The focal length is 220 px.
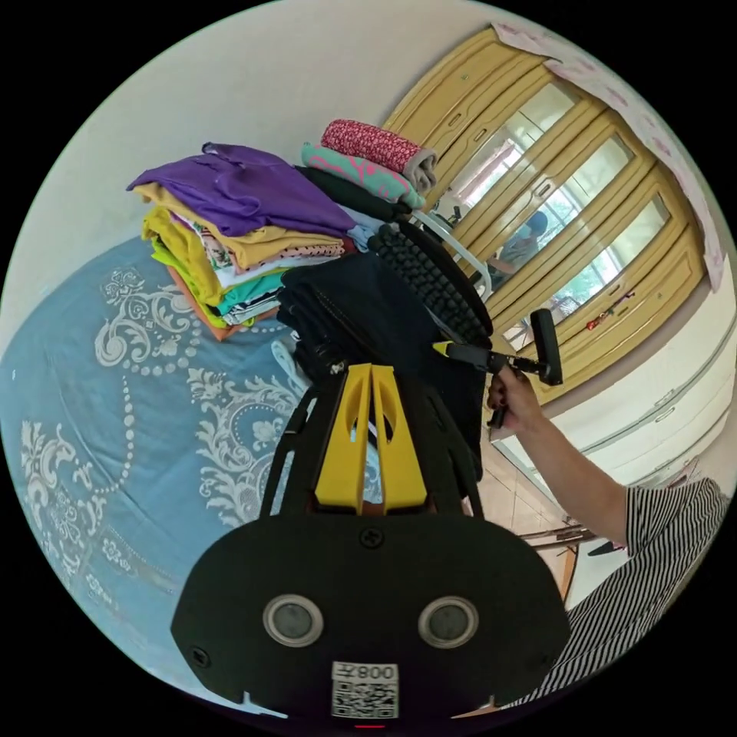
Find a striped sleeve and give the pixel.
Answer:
(652, 552)

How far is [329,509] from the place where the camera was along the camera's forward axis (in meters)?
0.061

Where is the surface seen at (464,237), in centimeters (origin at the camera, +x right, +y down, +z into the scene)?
(53.1, -78.3, 100.9)

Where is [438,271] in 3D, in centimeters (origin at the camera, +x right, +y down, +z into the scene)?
(19.1, -29.5, 55.2)

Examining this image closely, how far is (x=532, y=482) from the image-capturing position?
173.2cm

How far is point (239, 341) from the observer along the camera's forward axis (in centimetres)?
41.0

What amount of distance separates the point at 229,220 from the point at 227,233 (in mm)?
23

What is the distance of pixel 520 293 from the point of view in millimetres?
1062

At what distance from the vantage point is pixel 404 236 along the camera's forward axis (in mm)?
549

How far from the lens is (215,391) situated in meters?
0.340

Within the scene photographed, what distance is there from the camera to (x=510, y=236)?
906mm

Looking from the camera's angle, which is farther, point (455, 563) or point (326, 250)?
point (326, 250)

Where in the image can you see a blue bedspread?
(100,400)

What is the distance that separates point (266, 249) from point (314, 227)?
13.4cm

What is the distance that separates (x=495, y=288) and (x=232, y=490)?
1491 millimetres

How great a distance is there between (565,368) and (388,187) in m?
1.546

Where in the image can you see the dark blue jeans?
(377, 315)

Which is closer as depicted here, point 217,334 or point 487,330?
point 217,334

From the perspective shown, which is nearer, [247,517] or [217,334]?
[247,517]

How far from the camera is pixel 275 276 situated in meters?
0.380
